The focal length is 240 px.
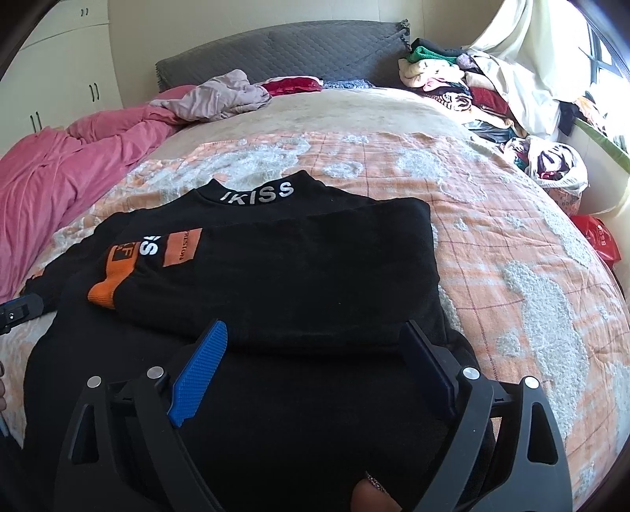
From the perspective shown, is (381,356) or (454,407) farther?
(381,356)

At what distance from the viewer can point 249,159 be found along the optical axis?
0.406 metres

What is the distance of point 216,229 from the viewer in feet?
0.784

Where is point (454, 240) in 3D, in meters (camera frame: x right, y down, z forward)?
(0.141, -0.018, 0.212)

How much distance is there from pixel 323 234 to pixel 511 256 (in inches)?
7.86

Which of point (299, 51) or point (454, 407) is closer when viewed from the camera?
point (454, 407)

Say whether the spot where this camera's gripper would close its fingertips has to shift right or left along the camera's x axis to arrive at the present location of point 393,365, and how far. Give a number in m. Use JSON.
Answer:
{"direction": "right", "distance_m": 0.048}

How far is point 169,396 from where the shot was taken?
0.198 feet

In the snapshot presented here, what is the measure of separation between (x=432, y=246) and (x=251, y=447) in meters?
0.201

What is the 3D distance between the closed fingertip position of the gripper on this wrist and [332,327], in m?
0.026

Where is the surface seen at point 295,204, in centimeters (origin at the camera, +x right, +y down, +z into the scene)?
(-2.0, -5.9, 26.3)

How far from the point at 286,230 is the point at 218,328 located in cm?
14.0

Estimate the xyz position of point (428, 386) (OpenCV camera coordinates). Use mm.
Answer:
(44, 49, 74)

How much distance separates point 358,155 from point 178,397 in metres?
0.412

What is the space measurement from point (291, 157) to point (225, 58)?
6.122 ft

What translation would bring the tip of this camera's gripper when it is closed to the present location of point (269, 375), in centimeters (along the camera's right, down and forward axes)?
(-2.8, 3.6, 0.5)

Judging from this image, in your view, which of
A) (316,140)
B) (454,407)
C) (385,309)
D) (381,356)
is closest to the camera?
(454,407)

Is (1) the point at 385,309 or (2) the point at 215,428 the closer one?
(2) the point at 215,428

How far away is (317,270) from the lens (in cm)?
19.5

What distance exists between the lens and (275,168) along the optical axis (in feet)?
1.205

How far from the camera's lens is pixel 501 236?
212 millimetres

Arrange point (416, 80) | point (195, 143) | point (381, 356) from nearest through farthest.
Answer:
point (381, 356) < point (195, 143) < point (416, 80)

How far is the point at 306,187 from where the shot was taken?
0.277 m

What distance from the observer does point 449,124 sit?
57.3 centimetres

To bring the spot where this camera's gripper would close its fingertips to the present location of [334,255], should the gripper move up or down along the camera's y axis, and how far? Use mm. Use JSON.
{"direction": "up", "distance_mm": 38}

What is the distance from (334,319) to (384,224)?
0.339 feet

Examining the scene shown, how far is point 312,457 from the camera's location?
0.303 feet
